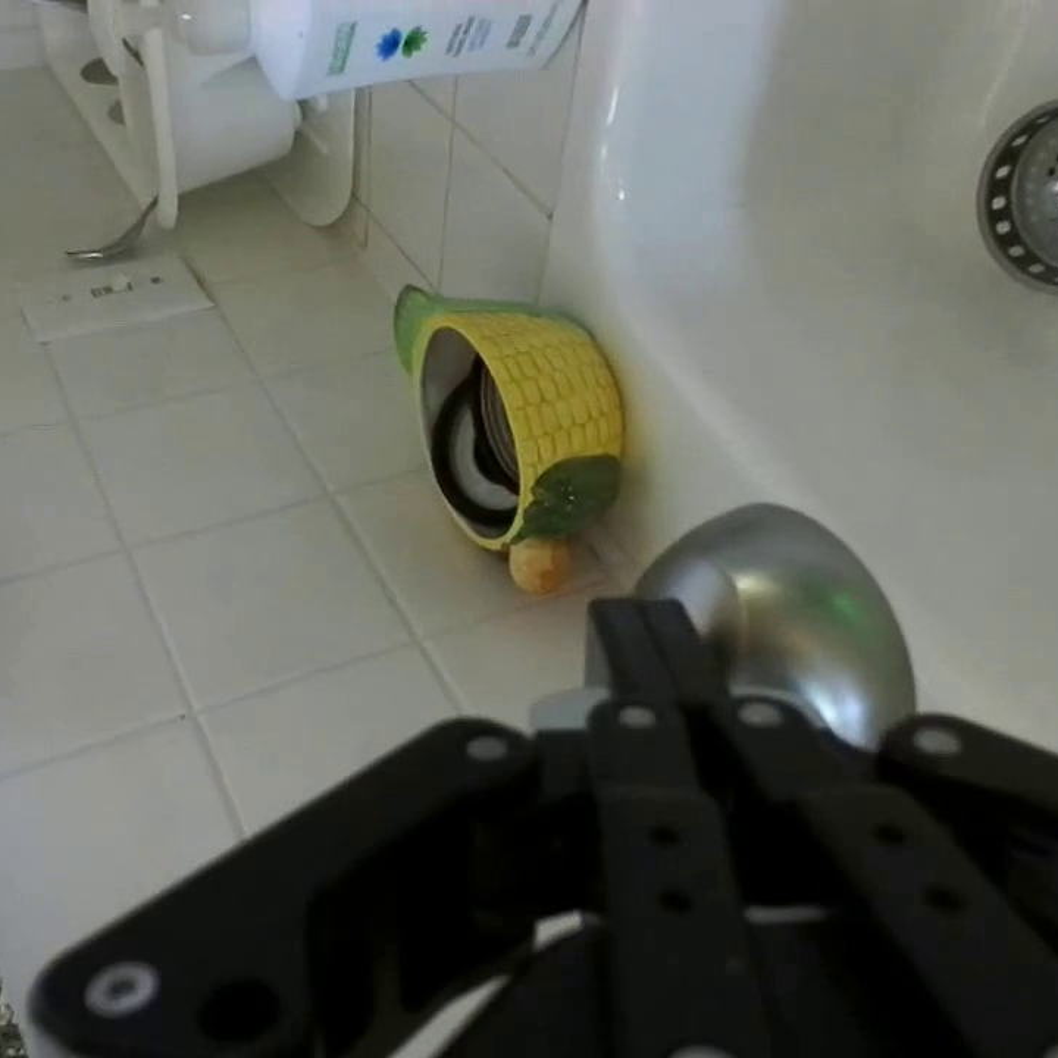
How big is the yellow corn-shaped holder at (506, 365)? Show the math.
Real span ≈ 13.6 cm
Edge pixels: (489, 302), (565, 574)
Apparent span = √((565 − 489)² + (574 − 302)²) = 282 px
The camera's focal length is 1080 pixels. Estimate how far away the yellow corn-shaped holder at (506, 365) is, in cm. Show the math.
Distance = focal length × real span ÷ apparent span = 1080 × 13.6 ÷ 282 = 52.1 cm
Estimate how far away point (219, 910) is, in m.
0.094
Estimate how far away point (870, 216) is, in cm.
54.0
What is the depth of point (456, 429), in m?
0.573
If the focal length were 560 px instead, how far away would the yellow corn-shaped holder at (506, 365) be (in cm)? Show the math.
Distance = focal length × real span ÷ apparent span = 560 × 13.6 ÷ 282 = 27.0 cm
